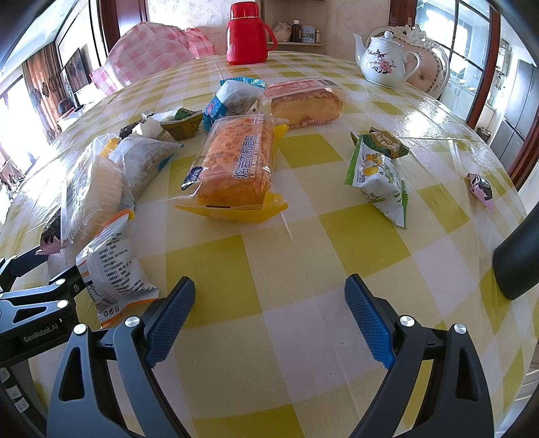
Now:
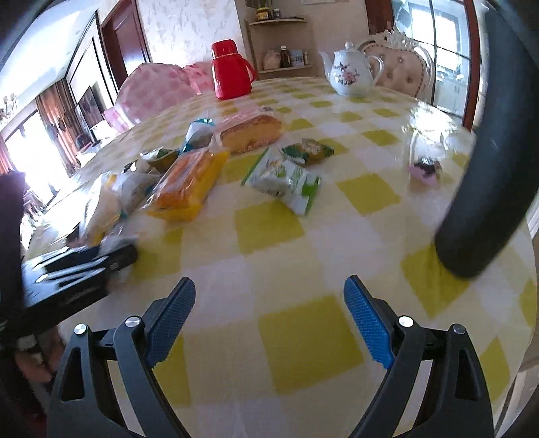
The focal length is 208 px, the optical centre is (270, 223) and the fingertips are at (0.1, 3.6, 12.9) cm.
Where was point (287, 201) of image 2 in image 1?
[387, 210]
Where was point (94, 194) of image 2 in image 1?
[83, 168]
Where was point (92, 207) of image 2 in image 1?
[80, 188]
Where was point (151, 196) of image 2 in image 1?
[195, 179]
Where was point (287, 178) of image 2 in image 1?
[395, 183]
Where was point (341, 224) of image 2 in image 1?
[435, 242]
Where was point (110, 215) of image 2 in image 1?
[109, 201]
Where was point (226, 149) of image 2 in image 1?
[284, 121]
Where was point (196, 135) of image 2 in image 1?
[235, 96]
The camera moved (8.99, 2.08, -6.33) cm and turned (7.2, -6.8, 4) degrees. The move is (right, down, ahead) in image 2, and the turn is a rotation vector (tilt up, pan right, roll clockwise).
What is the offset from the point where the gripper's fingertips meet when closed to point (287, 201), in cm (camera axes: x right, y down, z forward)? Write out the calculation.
In image 1: (387, 210)
Lens distortion: too large to triangulate
Depth: about 19.5 cm
Right of the camera = (x - centre x) * depth / focal length = (287 - 270) * 19.5 / 208 = 1.6 cm
Down from the camera = (y - centre y) * depth / focal length = (201 - 223) * 19.5 / 208 = -2.1 cm
From the fingertips = (right, down, depth) - fingertips = (1.6, -2.1, 19.5) - (0.1, 3.6, 12.9) = (1.5, -5.7, 6.6) cm
Between the fingers? no
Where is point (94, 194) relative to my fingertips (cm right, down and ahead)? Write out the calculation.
In image 1: (83, 168)
Lens distortion: too large to triangulate
Depth: about 19.5 cm
Right of the camera: about -22.9 cm
Down from the camera: about -3.8 cm
From the fingertips = (right, down, depth) - fingertips = (-22.9, -3.8, 19.5) - (0.1, 3.6, 12.9) = (-23.0, -7.4, 6.6) cm
Between the fingers? no
